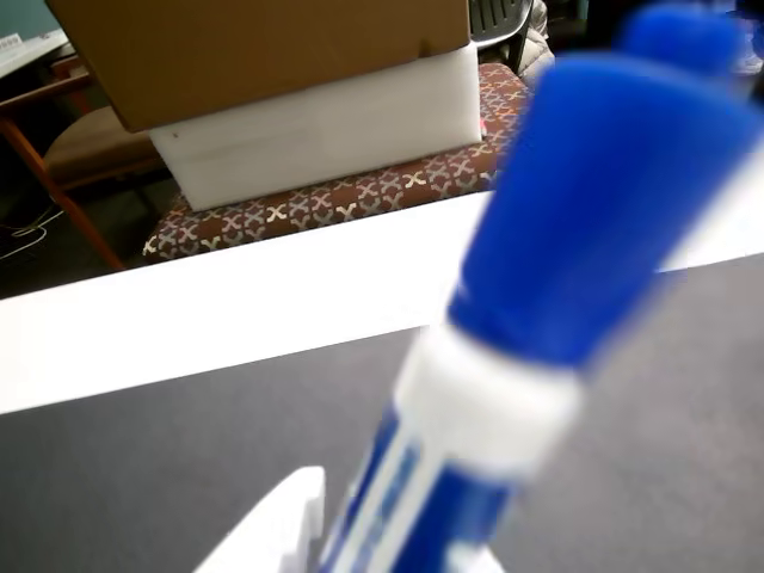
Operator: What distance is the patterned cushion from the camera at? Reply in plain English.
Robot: Around 50.3 cm.
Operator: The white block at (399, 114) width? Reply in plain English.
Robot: Maybe 10.9 cm.
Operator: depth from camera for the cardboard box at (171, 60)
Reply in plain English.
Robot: It's about 44.1 cm away.
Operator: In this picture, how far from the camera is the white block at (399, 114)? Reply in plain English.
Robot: About 50.0 cm.
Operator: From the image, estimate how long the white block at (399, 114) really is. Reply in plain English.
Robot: I'd guess 39.2 cm.
